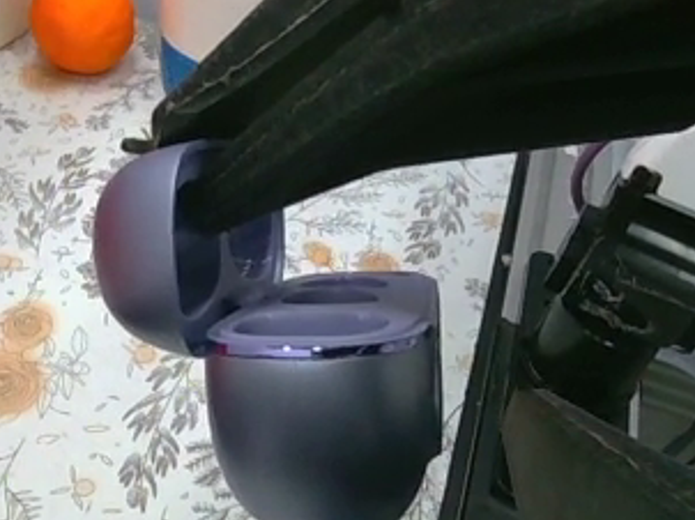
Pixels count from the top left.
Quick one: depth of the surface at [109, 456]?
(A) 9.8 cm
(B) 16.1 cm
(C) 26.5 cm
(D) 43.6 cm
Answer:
D
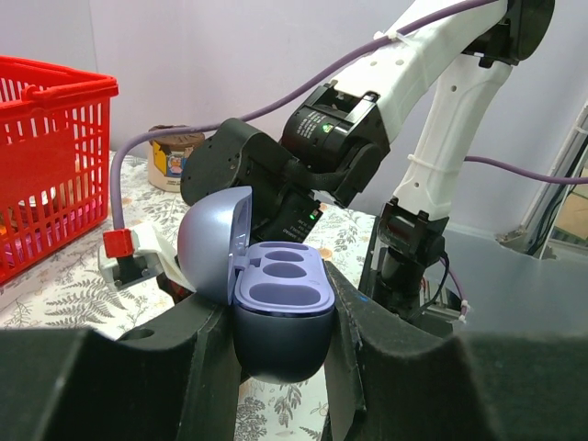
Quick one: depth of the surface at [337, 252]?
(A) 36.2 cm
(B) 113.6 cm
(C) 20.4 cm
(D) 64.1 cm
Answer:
D
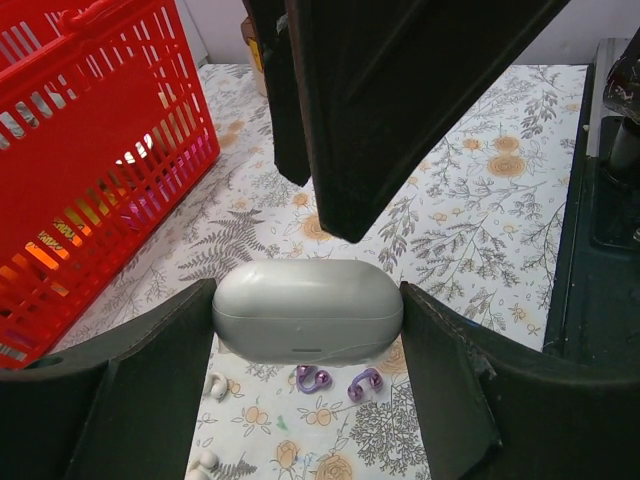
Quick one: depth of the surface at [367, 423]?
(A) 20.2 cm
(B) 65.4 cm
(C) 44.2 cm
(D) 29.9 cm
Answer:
D
